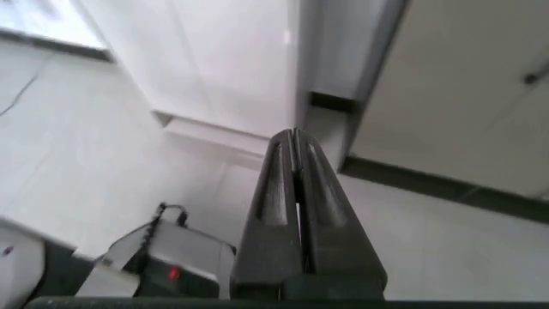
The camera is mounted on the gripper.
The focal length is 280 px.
Work out how far the spot at (95, 192) is from the camera's viewpoint.

977 mm.

Can you tell me whether the spot at (15, 214) or the spot at (23, 102) is closer to the camera?

The spot at (15, 214).

how far away is the spot at (138, 118) from the camera in this shot

1067 mm.

How much is the distance from the spot at (131, 124) to the spot at (29, 90)?

491 mm.

Quick one: depth of the spot at (131, 124)?

1062 mm.

Give the depth of the spot at (51, 163) relative to the camera.

1019 mm.

